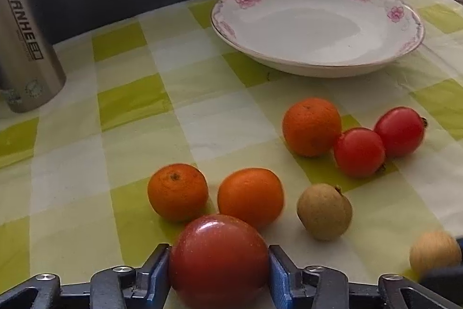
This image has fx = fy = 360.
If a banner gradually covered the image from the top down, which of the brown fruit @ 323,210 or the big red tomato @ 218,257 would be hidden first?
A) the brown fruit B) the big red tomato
A
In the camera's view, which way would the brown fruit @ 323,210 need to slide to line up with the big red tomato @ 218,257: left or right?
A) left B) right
A
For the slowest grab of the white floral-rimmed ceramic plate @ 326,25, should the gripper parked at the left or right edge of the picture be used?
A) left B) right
A
